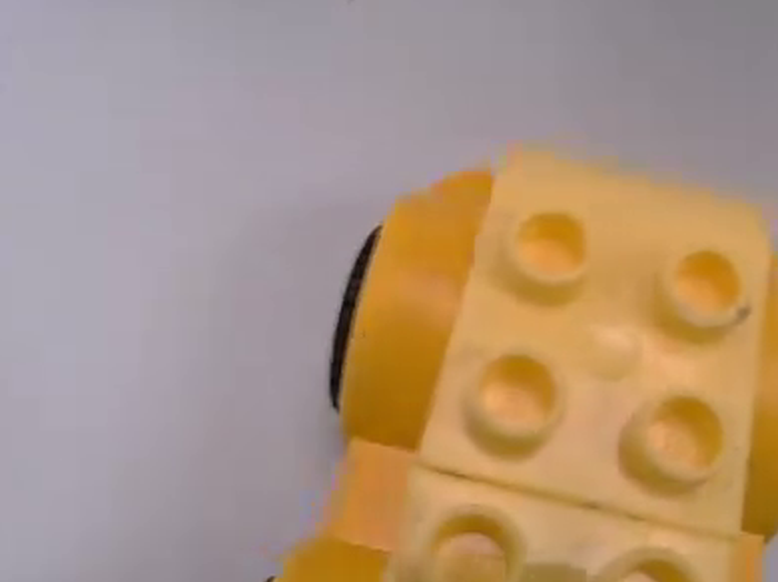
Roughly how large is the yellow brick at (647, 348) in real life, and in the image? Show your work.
Real size ≈ 3.1 cm
Edges: (462, 305), (757, 374)
Size in pixels = √((757 - 462)² + (374 - 305)²) = 303 px
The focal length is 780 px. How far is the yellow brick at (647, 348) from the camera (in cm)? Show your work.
Depth = focal length · real size / size in pixels = 780 · 3.1 / 303 = 8.0 cm
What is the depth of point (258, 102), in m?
0.134
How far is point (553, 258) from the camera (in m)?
0.082
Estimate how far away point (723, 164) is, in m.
0.138
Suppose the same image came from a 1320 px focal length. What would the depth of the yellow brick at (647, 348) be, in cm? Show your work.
Depth = focal length · real size / size in pixels = 1320 · 3.1 / 303 = 13.5 cm
